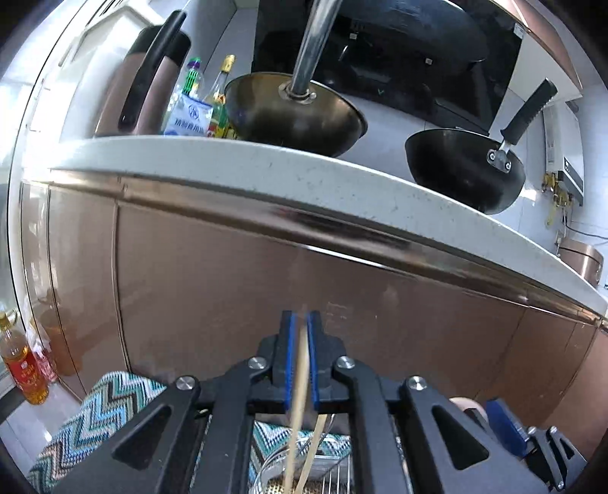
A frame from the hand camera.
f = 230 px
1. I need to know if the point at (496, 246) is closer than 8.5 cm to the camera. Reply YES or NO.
NO
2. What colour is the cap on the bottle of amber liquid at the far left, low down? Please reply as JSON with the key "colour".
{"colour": "yellow"}
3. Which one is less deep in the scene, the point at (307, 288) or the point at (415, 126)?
the point at (307, 288)
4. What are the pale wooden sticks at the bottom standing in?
A metal wire holder
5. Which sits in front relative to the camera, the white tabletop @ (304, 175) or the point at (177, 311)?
the white tabletop @ (304, 175)
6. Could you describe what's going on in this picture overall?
This is a wide, distorted view of a kitchen, looking up at a curved-looking counter with pans, bottles and an appliance along it. Glossy brown cabinet fronts run below the counter. At the bottom, a dark gripper reaches in near some wooden sticks standing in a metal wire holder.
